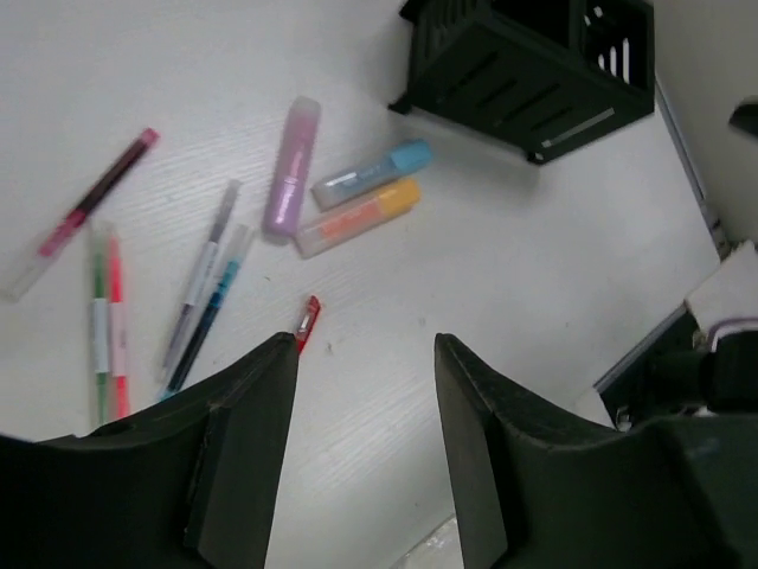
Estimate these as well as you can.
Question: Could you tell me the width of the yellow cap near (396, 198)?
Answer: 2.5 cm

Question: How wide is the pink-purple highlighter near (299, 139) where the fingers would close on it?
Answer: 2.5 cm

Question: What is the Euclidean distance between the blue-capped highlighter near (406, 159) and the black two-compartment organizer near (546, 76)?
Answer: 12.6 cm

